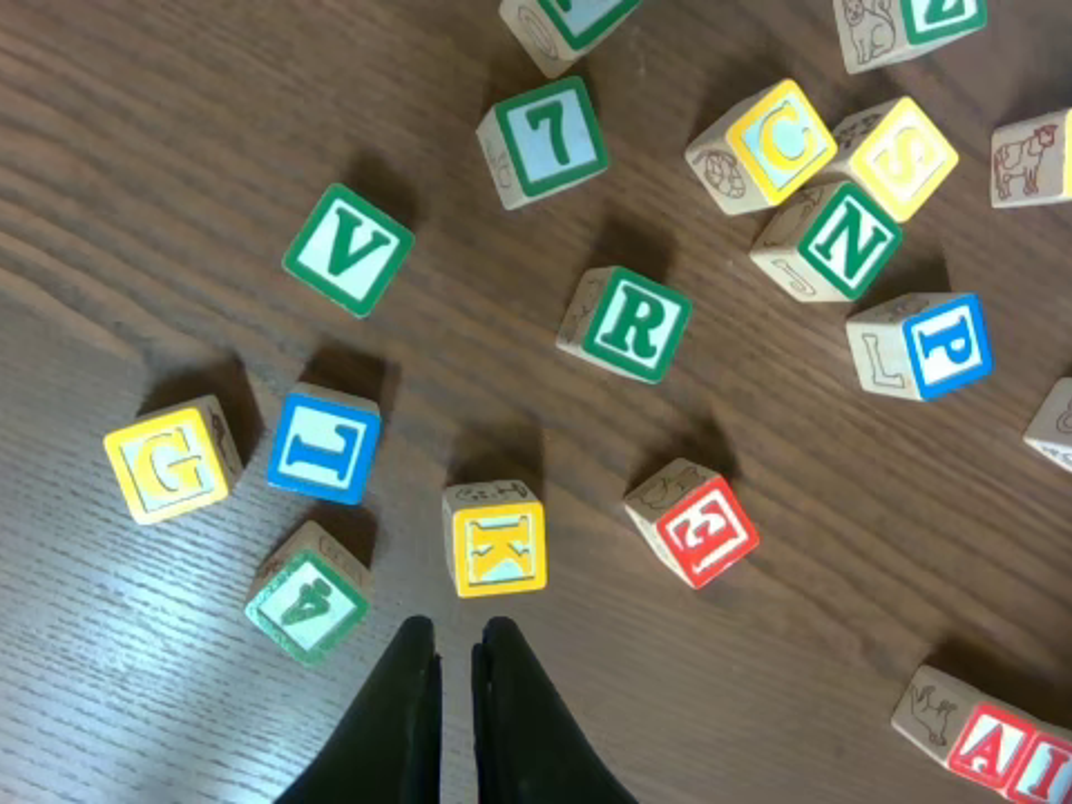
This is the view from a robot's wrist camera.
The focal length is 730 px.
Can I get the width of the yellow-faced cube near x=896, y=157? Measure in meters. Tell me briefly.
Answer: 0.037 m or so.
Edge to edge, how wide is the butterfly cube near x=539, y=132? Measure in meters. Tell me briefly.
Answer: It's about 0.036 m across.
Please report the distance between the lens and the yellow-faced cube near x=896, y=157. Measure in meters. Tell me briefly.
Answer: I'd say 0.238 m.
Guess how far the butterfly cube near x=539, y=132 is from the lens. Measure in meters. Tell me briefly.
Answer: About 0.221 m from the camera.
